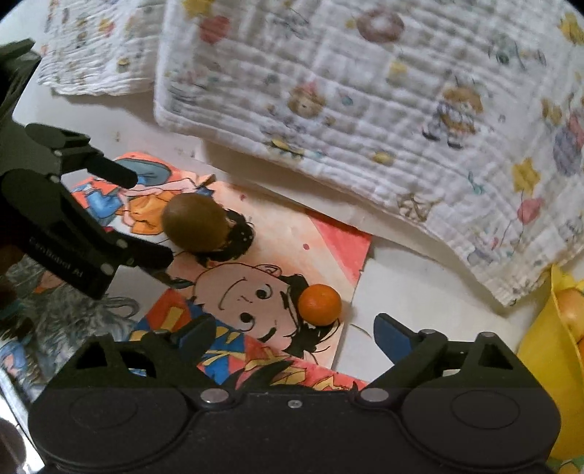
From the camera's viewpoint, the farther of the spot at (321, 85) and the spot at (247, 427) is the spot at (321, 85).
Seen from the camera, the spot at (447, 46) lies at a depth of 136 mm.
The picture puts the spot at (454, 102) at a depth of 159 mm.
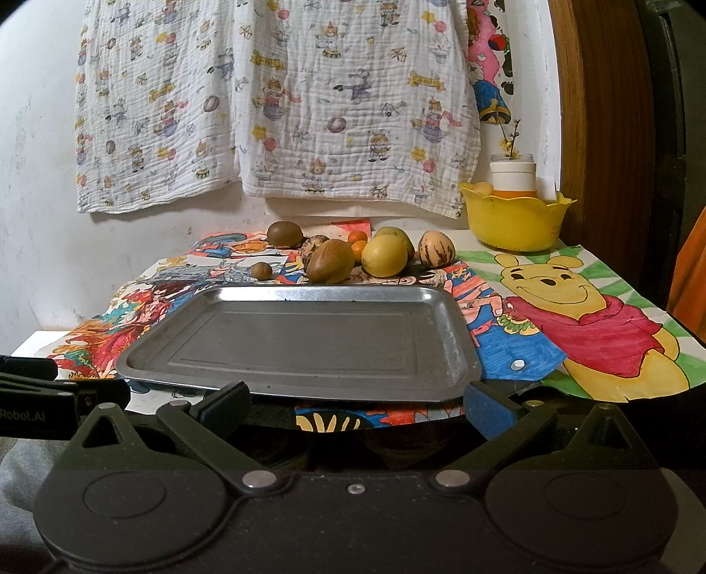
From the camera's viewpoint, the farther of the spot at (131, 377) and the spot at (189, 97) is the spot at (189, 97).
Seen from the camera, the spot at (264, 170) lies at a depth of 559 mm.
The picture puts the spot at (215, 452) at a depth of 63 mm.
